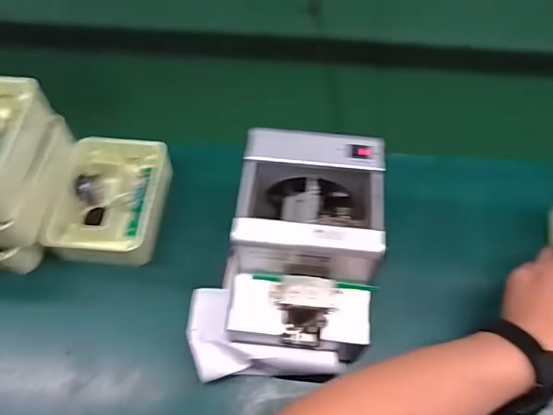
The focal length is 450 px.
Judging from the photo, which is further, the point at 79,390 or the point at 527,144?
the point at 527,144

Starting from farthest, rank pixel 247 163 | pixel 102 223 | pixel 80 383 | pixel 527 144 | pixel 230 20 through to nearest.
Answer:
pixel 230 20, pixel 527 144, pixel 102 223, pixel 80 383, pixel 247 163

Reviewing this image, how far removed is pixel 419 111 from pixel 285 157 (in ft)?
1.25

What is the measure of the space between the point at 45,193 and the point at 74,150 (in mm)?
70

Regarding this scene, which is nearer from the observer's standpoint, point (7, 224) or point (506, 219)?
point (7, 224)

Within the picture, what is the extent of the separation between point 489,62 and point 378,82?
6.37 inches

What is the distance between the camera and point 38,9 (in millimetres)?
821

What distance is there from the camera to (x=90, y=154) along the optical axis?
0.55m

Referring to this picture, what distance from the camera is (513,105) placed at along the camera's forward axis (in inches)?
24.95

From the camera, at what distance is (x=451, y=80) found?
0.68 meters

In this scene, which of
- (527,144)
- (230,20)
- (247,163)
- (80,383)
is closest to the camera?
(247,163)

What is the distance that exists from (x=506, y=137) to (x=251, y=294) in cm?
45.9

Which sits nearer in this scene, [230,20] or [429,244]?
[429,244]

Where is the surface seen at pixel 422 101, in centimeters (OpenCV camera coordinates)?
(22.9, -16.6, 69.9)

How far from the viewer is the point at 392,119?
71.7 cm

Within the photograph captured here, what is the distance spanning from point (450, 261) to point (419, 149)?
239 millimetres

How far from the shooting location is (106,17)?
910 mm

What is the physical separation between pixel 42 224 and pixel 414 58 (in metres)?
0.58

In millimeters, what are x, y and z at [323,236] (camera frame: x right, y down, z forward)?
(38, 24, 365)

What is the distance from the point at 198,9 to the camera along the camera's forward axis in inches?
39.43

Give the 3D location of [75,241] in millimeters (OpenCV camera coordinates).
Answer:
(-219, 37, 484)

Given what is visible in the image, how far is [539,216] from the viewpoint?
0.53 meters

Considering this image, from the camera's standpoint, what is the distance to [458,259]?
0.52 metres
